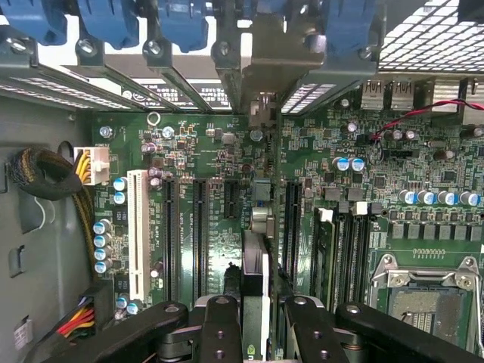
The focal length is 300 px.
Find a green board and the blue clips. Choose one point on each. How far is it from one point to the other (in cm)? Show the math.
Green board: pixel (204, 144), depth ≈ 19.7 cm
Blue clips: pixel (181, 23), depth ≈ 7.4 cm
Offset in the image plane ≈ 1.6 cm
Depth offset = 19.7 − 7.4 = 12.3 cm
Total distance = √(offset in the image plane² + depth offset²) = √(1.6² + 12.3²) = 12.4 cm
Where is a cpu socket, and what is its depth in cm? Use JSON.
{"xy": [431, 302], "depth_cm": 20.4}
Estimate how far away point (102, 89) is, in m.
0.127
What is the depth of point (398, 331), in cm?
8.5
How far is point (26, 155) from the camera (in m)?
0.142
